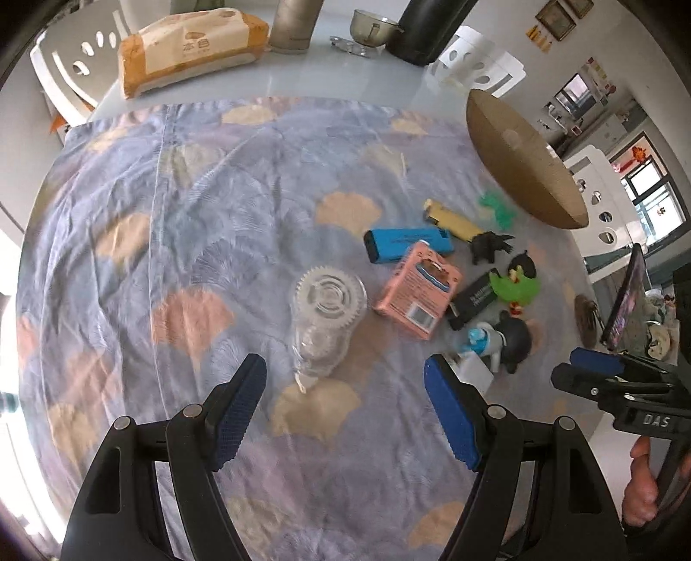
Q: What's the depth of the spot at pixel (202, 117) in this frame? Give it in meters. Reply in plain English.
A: 0.191 meters.
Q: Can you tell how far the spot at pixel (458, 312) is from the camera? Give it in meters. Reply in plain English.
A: I'd say 0.189 meters.
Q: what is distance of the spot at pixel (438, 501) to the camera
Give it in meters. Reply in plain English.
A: 0.140 meters from the camera.
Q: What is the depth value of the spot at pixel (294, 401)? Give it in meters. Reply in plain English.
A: I'd say 0.141 meters.
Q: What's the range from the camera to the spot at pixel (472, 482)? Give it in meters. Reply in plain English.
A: Looks like 0.152 meters.
